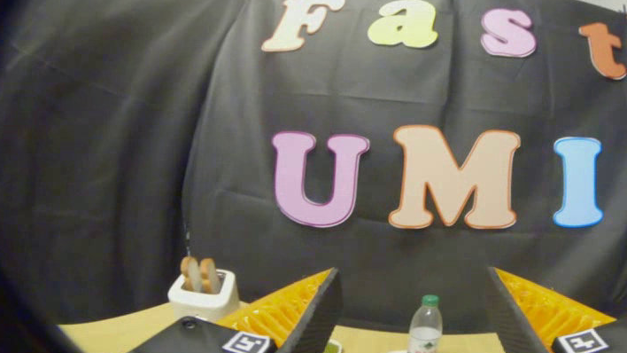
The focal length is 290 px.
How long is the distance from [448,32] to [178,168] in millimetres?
1064

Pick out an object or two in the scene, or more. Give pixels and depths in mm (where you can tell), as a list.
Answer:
- white holder [204,297]: 492 mm
- water bottle [424,333]

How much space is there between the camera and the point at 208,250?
92.4 centimetres

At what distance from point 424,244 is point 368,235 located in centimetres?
14.9

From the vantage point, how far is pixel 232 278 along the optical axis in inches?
24.28

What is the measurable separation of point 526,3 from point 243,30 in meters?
1.118

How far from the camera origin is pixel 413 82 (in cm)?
76.4

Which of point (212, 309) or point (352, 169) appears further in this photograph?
point (352, 169)

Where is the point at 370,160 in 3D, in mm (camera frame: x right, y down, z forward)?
(153, -48, 772)

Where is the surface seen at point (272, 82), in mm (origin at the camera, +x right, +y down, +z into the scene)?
(-158, -351, 932)

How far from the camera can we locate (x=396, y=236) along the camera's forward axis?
719mm

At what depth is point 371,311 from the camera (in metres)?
0.722

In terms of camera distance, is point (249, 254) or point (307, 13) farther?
point (307, 13)

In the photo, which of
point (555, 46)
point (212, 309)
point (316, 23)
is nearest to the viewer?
point (212, 309)

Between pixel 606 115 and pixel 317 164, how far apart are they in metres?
0.915

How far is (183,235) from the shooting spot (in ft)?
3.218

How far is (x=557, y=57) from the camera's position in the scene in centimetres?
59.9

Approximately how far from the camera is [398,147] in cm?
75.2
